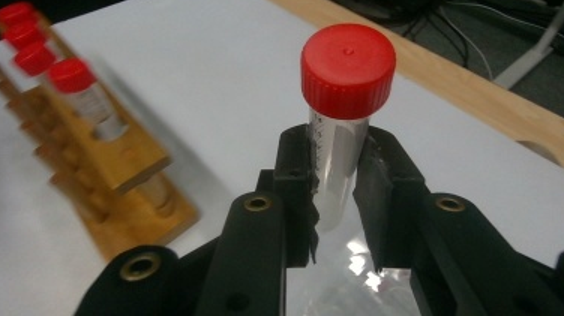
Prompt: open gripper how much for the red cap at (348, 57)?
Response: My estimate is 16 mm.

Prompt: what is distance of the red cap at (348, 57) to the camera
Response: Maybe 56 mm.

